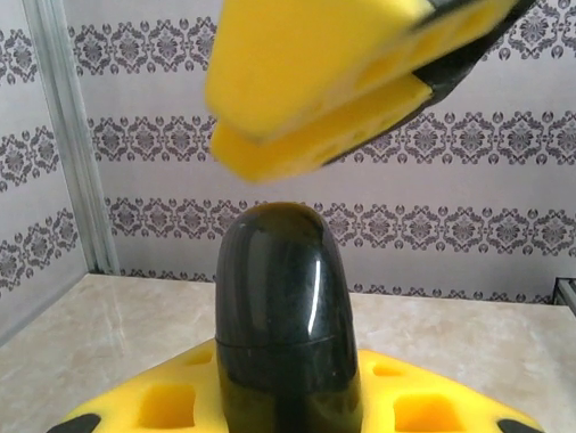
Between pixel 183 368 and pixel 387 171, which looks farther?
pixel 387 171

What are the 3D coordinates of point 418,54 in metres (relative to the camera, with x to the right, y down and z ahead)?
(0.025, -0.031, 0.085)

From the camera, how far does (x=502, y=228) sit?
619 mm

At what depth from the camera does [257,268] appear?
66mm

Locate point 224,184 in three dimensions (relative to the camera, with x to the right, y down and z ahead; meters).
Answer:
(-0.097, -0.050, 0.692)

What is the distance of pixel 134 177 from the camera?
0.724 m

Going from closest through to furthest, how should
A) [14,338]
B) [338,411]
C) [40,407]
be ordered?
[338,411] < [40,407] < [14,338]

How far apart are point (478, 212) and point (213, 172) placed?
0.391 m

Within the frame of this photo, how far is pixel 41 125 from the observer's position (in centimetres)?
66.1

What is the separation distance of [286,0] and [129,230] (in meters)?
0.748

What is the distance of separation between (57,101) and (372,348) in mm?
573

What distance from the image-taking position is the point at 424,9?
67 millimetres

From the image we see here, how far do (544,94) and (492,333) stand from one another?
0.300m

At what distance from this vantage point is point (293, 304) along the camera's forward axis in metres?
0.062

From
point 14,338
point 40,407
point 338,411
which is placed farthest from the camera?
point 14,338

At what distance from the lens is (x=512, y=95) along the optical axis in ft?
1.805

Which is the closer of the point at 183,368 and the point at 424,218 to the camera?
the point at 183,368

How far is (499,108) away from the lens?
560 mm

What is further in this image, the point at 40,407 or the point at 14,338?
the point at 14,338

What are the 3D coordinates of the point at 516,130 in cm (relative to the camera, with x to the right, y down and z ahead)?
(29.3, -11.0, 56.5)

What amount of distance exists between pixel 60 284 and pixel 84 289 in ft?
0.208

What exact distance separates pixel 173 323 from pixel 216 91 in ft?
1.813

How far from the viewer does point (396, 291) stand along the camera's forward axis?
0.693 meters
